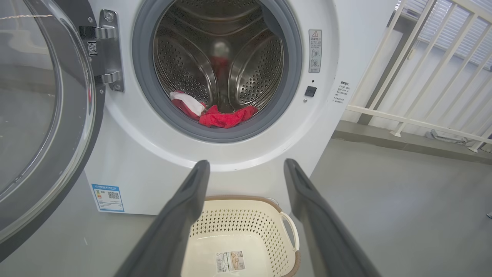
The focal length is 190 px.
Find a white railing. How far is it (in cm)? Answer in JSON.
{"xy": [436, 118], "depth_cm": 132.8}
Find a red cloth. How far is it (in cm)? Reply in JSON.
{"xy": [226, 120], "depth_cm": 47.7}
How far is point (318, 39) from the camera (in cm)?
35.3
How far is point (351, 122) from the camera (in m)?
1.517
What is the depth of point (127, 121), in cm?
40.1
